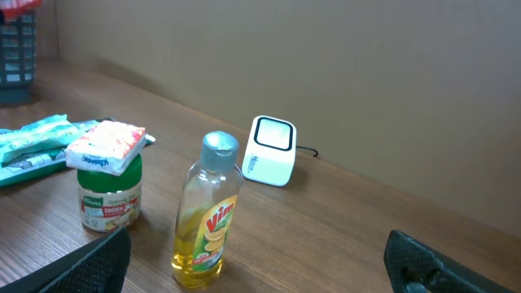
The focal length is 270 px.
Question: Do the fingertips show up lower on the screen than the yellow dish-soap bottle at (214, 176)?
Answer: yes

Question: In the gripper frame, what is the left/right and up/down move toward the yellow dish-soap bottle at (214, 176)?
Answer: left by 3.8cm, then down by 4.6cm

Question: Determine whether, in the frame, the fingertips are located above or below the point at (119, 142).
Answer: below

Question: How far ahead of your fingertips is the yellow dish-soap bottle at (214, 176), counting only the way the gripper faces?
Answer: 12.3cm

